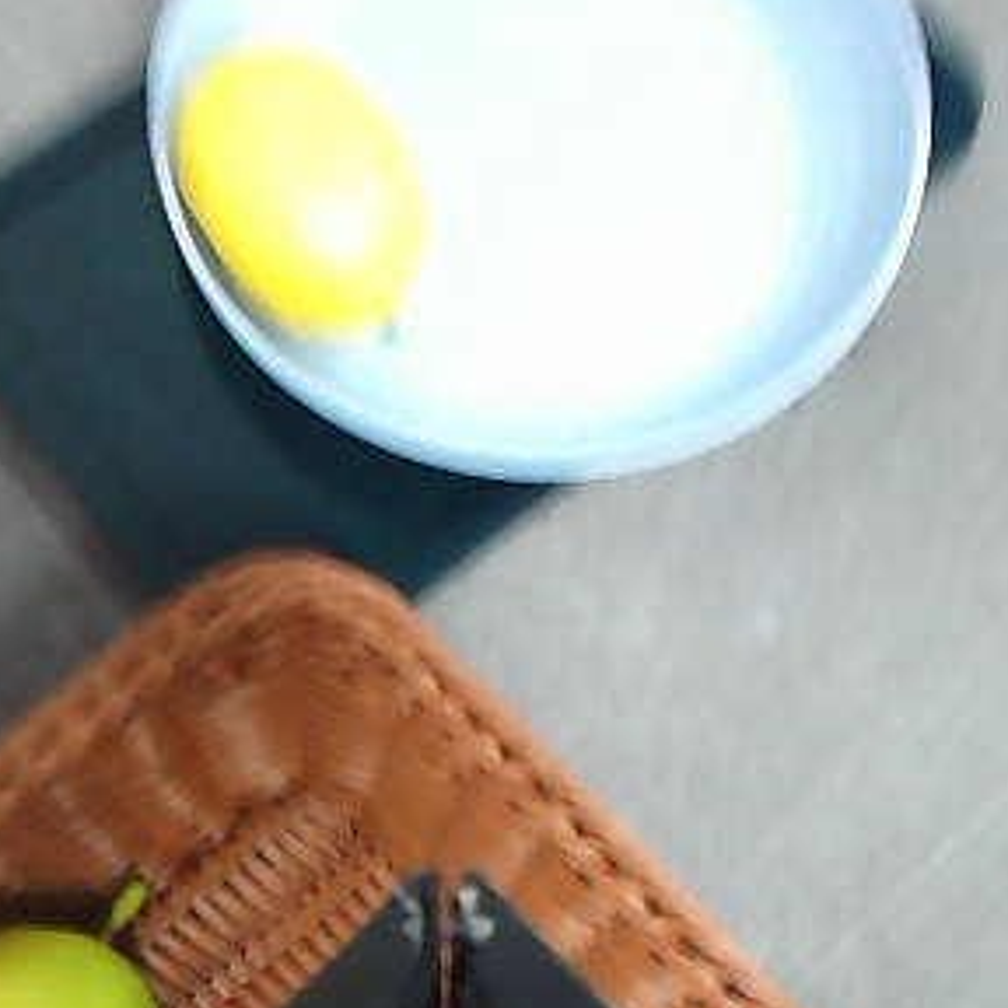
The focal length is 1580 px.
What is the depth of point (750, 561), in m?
0.42
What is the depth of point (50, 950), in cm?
32.1
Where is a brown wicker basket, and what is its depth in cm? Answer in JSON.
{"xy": [274, 747], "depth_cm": 37.9}
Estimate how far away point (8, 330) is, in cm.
42.6
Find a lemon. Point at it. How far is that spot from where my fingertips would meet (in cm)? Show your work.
Where the fingertips would meet: at (459, 989), depth: about 12.3 cm
Lemon: at (299, 183), depth: about 38.7 cm
Forward = object depth - fingertip depth = 38.7 - 12.3 = 26.4 cm
Right of the fingertips: about -3.7 cm
Down from the fingertips: about -13.3 cm
Total distance = sqrt(forward^2 + right^2 + down^2) = sqrt(26.4^2 + (-3.7)^2 + (-13.3)^2) = 29.8 cm
